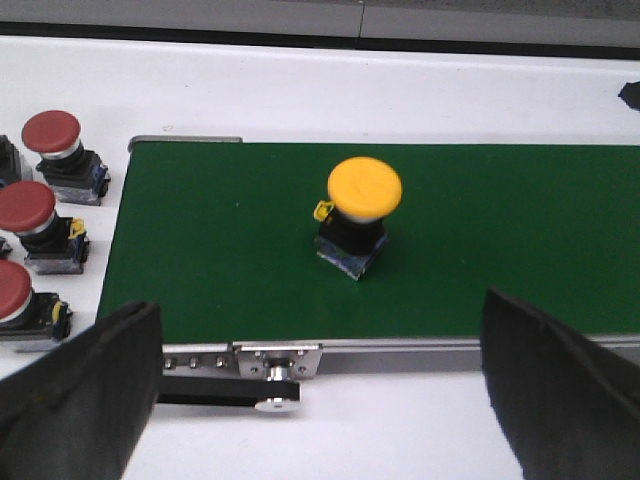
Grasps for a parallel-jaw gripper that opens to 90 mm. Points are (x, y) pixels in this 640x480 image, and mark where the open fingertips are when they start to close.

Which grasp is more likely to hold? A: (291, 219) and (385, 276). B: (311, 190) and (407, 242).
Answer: B

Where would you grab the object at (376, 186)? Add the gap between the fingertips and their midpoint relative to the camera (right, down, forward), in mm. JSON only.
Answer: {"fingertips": [[306, 201], [412, 224]], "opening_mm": 61, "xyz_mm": [22, -3, 278]}

